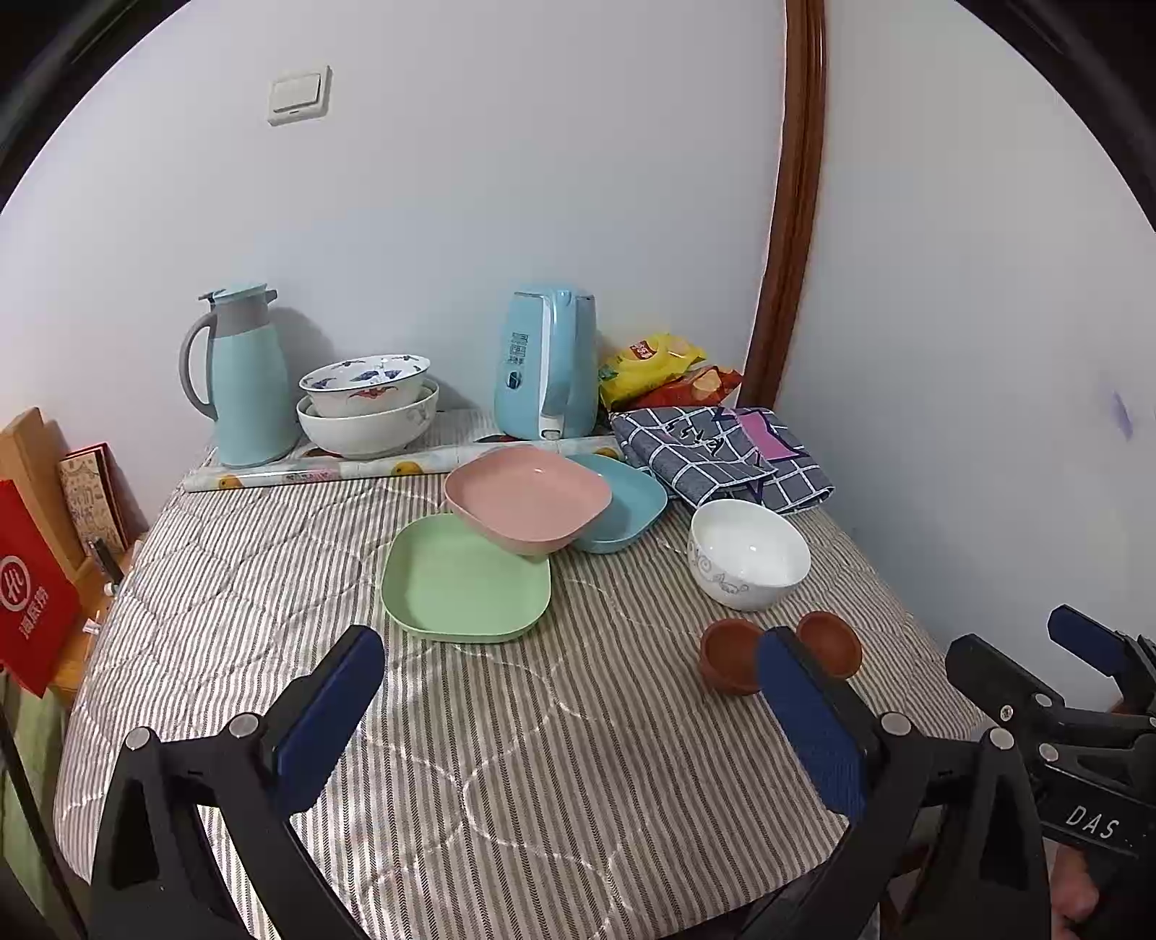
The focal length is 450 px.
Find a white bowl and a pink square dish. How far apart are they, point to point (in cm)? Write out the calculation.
White bowl: pixel (363, 435), depth ≈ 46.7 cm
Pink square dish: pixel (532, 500), depth ≈ 44.2 cm
Difference in the image plane ≈ 21.3 cm
Depth difference = 46.7 - 44.2 = 2.5 cm
Distance = √(difference in the image plane² + depth difference²) = √(21.3² + 2.5²) = 21.4 cm
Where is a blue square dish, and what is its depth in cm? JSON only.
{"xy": [636, 494], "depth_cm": 50.3}
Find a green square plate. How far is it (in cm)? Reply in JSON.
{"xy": [451, 586], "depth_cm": 37.9}
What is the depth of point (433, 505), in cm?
47.5
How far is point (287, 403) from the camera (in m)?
0.51
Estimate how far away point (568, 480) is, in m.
0.46
